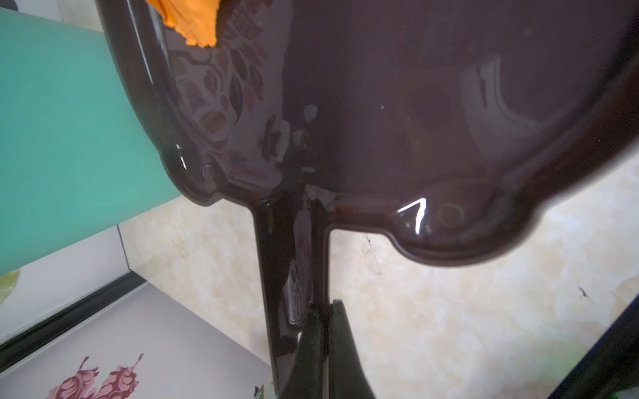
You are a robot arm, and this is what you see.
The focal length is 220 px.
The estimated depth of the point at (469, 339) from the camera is 21.3cm.
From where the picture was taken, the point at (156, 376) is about 40.9cm away.
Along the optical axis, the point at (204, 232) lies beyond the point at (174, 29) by 24.6cm.
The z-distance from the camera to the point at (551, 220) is 15.9cm.
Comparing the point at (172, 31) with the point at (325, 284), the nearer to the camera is the point at (325, 284).
